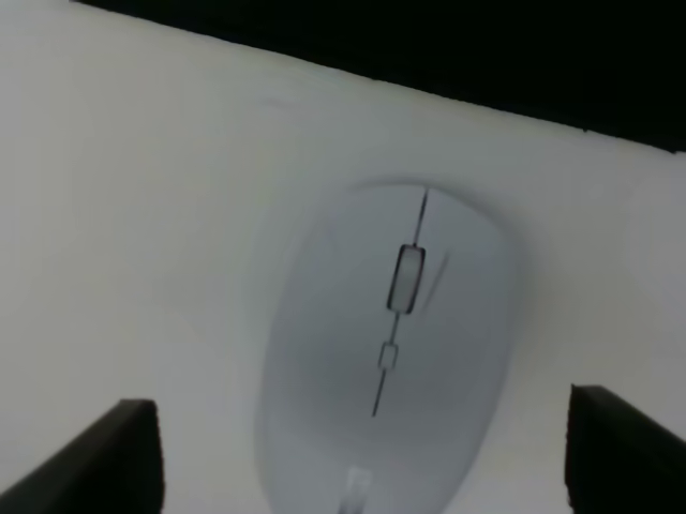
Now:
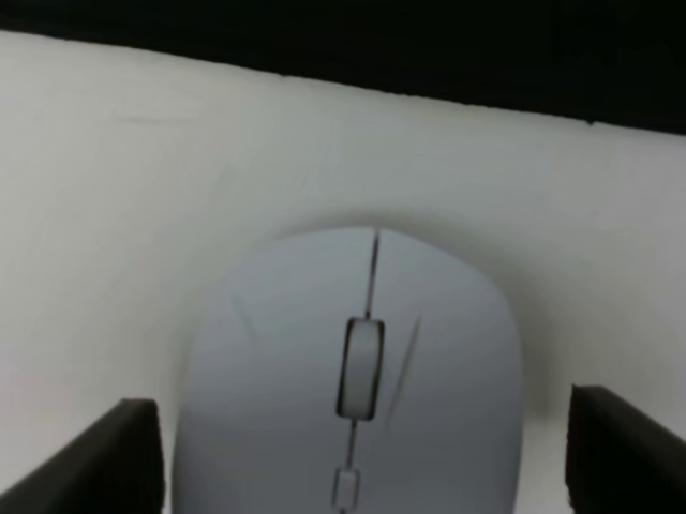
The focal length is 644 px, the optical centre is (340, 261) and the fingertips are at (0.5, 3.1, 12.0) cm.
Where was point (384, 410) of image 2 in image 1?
[419, 308]
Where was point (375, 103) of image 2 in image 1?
[434, 103]
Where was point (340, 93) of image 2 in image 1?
[411, 95]
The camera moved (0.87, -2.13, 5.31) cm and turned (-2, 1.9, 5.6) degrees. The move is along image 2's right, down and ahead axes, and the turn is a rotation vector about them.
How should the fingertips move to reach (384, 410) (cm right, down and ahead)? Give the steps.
In image 1: (419, 308)
Lens distortion: small
Corrected for the turn = (419, 308) rotated by (2, -1.9, -5.6) degrees = (400, 279)
Shift in y = 279 − 410 = -131 px
Pixels from centre = 279 − 261 = 18 px
Depth = (focal length × move down − pixels from centre × move ahead) ÷ shift = (644 × (-2.13) − 18 × 5.31) ÷ (-131) = (-1371.72 − 95.58) ÷ (-131) = -1467.3 ÷ (-131) = 11.2 cm
Right of the camera = (x − centre x) × depth ÷ focal length = (384 − 340) × 11.2 ÷ 644 = 0.8 cm
Down from the camera = (y − centre y) × depth ÷ focal length = (410 − 261) × 11.2 ÷ 644 = 2.6 cm
Offset = (right, down, depth) − fingertips = (0.8, 2.6, 11.2) − (0.5, 3.1, 12.0) = (0.3, -0.5, -0.8) cm
Is that point where the fingertips would close? yes
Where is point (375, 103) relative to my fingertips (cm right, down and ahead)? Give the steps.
In image 1: (434, 103)
Lens distortion: small
Corrected for the turn = (434, 103) rotated by (2, -1.9, -5.6) degrees = (396, 72)
Shift in y = 72 − 103 = -31 px
Pixels from centre = 72 − 261 = -189 px
Depth = (focal length × move down − pixels from centre × move ahead) ÷ shift = (644 × (-2.13) − (-189) × 5.31) ÷ (-31) = (-1371.72 − (-1003.59)) ÷ (-31) = -368.13 ÷ (-31) = 11.9 cm
Right of the camera = (x − centre x) × depth ÷ focal length = (375 − 340) × 11.9 ÷ 644 = 0.6 cm
Down from the camera = (y − centre y) × depth ÷ focal length = (103 − 261) × 11.9 ÷ 644 = -2.9 cm
Offset = (right, down, depth) − fingertips = (0.6, -2.9, 11.9) − (0.5, 3.1, 12.0) = (0.1, -6.0, -0.1) cm
Is that point where the fingertips would close? no
